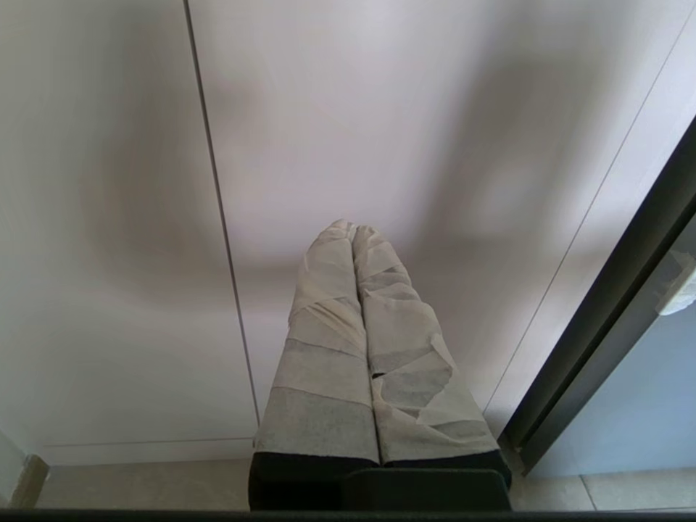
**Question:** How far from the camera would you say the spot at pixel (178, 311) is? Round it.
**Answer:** 65 cm.

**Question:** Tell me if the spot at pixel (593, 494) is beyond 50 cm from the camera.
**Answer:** Yes.

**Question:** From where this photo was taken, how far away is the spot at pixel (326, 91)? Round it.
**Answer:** 46 cm.

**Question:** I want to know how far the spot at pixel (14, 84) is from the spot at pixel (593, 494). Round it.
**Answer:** 122 cm.

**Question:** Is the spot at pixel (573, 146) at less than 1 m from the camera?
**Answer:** Yes.

